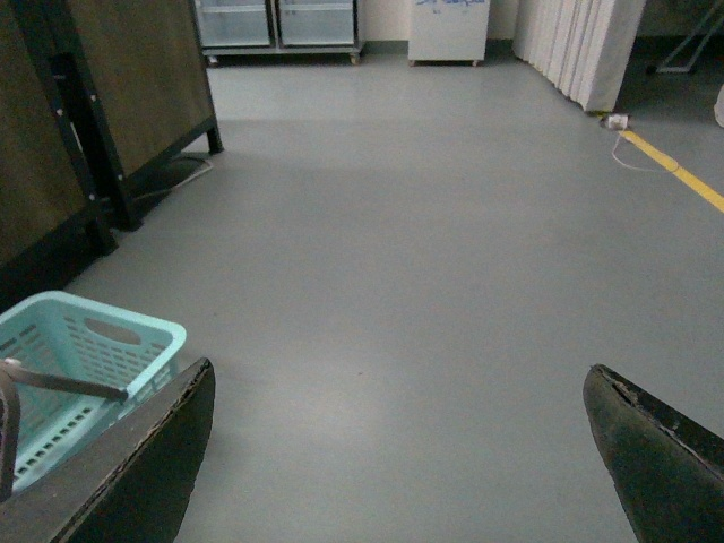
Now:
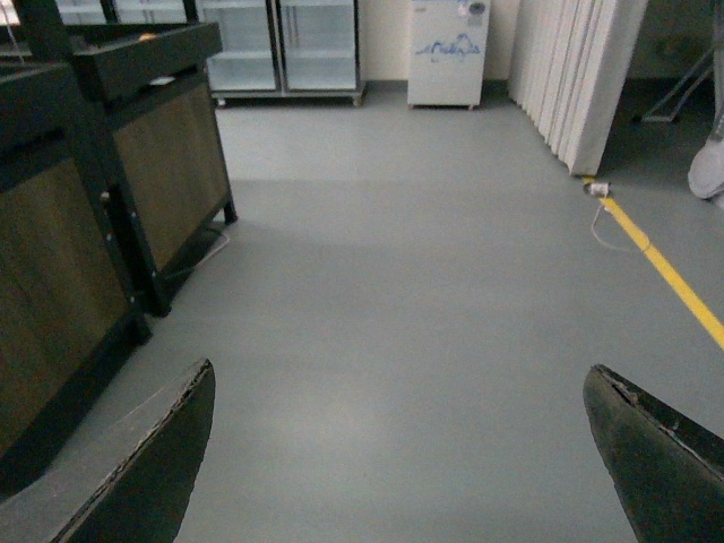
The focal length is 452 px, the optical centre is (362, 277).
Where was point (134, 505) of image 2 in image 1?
on the gripper
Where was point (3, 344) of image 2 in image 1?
out of view
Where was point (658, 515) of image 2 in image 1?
on the gripper
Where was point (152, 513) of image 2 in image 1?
on the gripper
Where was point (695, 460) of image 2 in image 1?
on the gripper
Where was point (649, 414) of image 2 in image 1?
on the gripper
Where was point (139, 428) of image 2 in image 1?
on the gripper
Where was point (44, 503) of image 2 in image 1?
on the gripper
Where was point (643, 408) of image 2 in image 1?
on the gripper
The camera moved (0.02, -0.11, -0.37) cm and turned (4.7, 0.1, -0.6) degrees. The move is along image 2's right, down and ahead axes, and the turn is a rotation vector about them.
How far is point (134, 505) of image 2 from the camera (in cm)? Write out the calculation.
Same point in image 1: it moves with the camera, so can't triangulate
Depth by eye ≈ 7.0 cm
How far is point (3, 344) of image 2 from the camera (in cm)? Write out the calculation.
Same point in image 1: out of view, so can't triangulate
Depth by eye ≈ 83.3 cm
